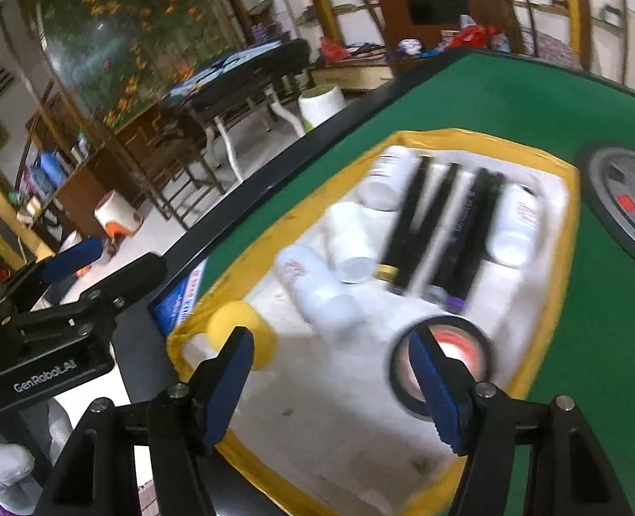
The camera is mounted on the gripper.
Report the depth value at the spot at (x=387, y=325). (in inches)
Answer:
7.4in
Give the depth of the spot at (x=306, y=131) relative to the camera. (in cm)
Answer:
200.5cm
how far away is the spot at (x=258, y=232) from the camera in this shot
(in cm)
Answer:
30.1cm
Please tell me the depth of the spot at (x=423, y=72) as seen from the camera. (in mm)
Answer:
466mm
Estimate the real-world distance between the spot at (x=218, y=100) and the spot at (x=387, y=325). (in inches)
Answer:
62.2in
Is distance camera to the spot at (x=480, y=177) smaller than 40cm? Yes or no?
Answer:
yes
